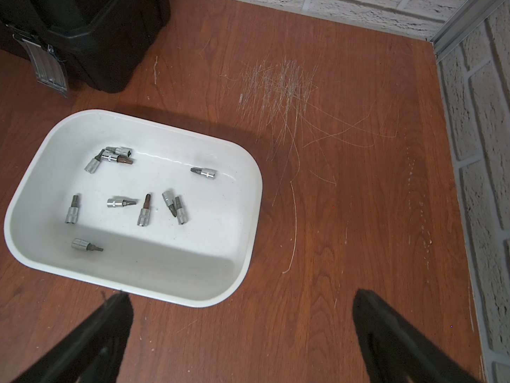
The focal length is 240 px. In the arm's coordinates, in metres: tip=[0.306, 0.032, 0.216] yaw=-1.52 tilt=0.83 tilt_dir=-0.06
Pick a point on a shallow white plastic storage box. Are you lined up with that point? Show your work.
Shallow white plastic storage box: at (172, 262)
Where the gripper would land, going straight down: (228, 284)
Error right in the image ≈ -0.065 m
Error up in the image ≈ 0.019 m
Image right, in the arm's axes = (cos(yaw), sin(yaw)) = (cos(-1.52), sin(-1.52)) = (0.051, -0.999)
Image up, in the arm's axes = (-sin(yaw), cos(yaw)) = (0.999, 0.051)
Move = error right × image right + error up × image up = -0.065 × (0.051, -0.999) + 0.019 × (0.999, 0.051) = (0.016, 0.066) m
New position = tip + move = (0.306, 0.032) + (0.016, 0.066) = (0.322, 0.098) m
Length of the move = √(0.016² + 0.066²) = 0.068 m
Lined up (within 0.02 m)? 0.068 ≥ 0.02, so no
